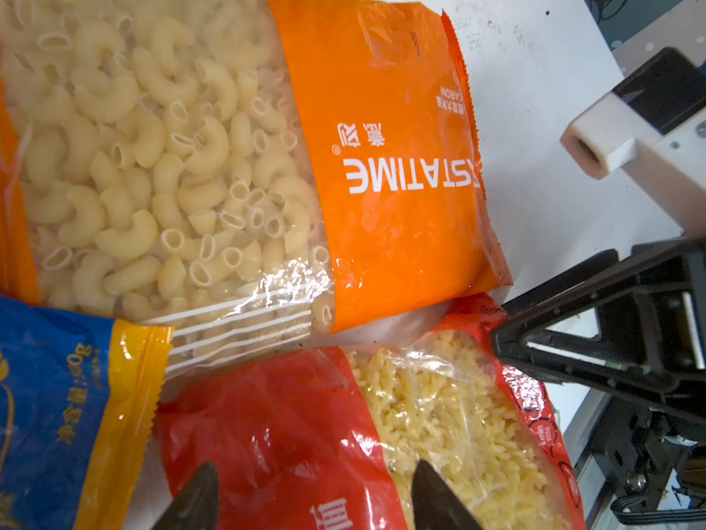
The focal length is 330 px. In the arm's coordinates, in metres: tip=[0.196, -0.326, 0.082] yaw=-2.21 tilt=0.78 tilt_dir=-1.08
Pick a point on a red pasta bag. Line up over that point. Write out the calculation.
Red pasta bag: at (316, 427)
Spot straight below the gripper: (287, 461)
Gap right in the picture: about 0.011 m
Gap up in the picture: about 0.010 m
Picture right, in the arm's axes = (cos(yaw), sin(yaw)) = (cos(-2.21), sin(-2.21)) = (-0.597, -0.803)
Picture up, in the arm's axes = (-sin(yaw), cos(yaw)) = (0.803, -0.597)
Move = gap right * picture right + gap up * picture up = 0.011 * (-0.597, -0.803) + 0.010 * (0.803, -0.597) = (0.001, -0.015) m
Target = tip + move = (0.196, -0.326) + (0.001, -0.015) = (0.197, -0.341) m
Distance to move = sqrt(0.001^2 + (-0.015)^2) = 0.015 m
Lined up already (within 0.02 m)? 0.015 < 0.02, so yes
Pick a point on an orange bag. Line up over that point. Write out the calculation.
Orange bag: at (159, 230)
Spot straight below the gripper: (287, 461)
Gap right in the picture: about -0.046 m
Gap up in the picture: about 0.077 m
Picture right, in the arm's axes = (cos(yaw), sin(yaw)) = (cos(-2.21), sin(-2.21)) = (-0.597, -0.803)
Picture up, in the arm's axes = (-sin(yaw), cos(yaw)) = (0.803, -0.597)
Move = gap right * picture right + gap up * picture up = -0.046 * (-0.597, -0.803) + 0.077 * (0.803, -0.597) = (0.089, -0.009) m
Target = tip + move = (0.196, -0.326) + (0.089, -0.009) = (0.285, -0.335) m
Distance to move = sqrt(0.089^2 + (-0.009)^2) = 0.089 m
Lined up already (within 0.02 m)? 0.089 >= 0.02, so no
